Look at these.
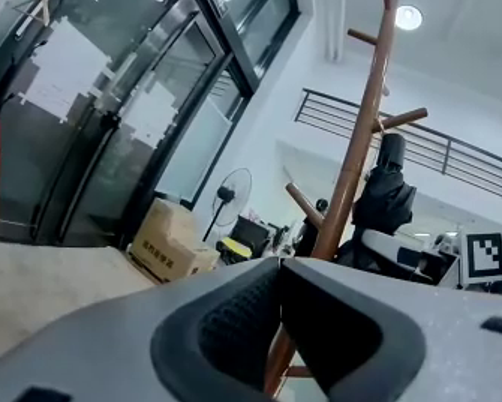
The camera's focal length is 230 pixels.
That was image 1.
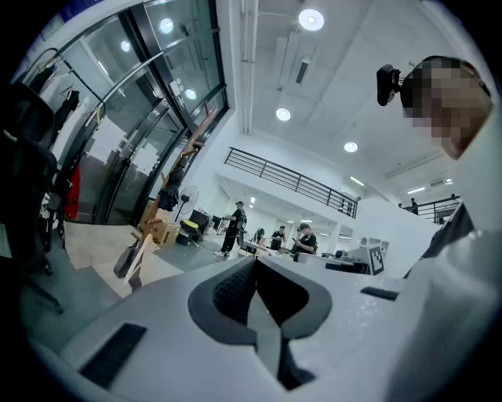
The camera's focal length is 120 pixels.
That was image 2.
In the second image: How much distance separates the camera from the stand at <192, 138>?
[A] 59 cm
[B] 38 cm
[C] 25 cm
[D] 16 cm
A
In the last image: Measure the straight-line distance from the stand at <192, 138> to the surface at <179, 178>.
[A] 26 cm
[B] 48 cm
A
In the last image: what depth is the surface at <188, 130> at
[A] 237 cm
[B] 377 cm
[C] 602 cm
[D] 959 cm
A
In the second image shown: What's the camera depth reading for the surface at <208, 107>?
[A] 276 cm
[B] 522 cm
A
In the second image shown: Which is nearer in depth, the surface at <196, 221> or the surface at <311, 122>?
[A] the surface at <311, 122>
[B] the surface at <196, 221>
B
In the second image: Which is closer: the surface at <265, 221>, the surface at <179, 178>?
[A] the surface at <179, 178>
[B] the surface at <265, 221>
A
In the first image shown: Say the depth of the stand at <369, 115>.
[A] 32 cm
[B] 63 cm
A
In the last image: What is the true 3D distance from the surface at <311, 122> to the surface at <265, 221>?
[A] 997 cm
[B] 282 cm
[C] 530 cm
C
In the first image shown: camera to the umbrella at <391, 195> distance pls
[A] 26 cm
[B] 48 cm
A
